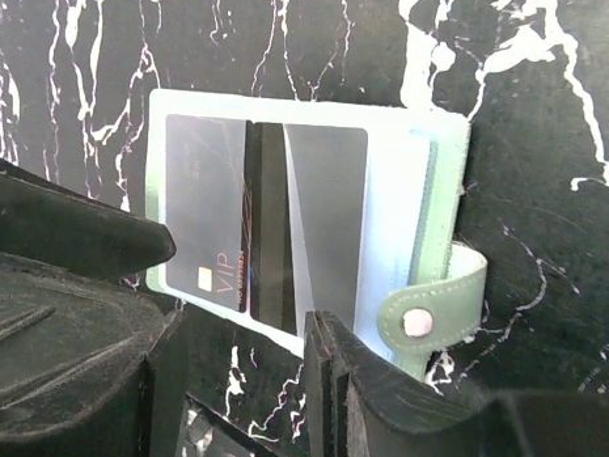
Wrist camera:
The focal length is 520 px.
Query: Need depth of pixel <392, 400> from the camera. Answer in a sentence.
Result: The distance from the camera to pixel <392, 400> is 7.9 cm.
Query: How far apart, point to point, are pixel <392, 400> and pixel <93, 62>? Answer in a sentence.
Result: The estimated distance from pixel <93, 62> to pixel <392, 400> is 27.6 cm.
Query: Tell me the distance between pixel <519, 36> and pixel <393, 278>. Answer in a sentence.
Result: Measured in 3D, the distance from pixel <519, 36> to pixel <393, 278> is 8.5 cm.
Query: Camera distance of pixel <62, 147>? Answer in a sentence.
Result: The picture puts pixel <62, 147> at a depth of 32.1 cm.
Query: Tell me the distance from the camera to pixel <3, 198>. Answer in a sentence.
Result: The estimated depth of pixel <3, 198> from the camera is 18.9 cm.
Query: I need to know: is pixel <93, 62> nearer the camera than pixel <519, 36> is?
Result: no
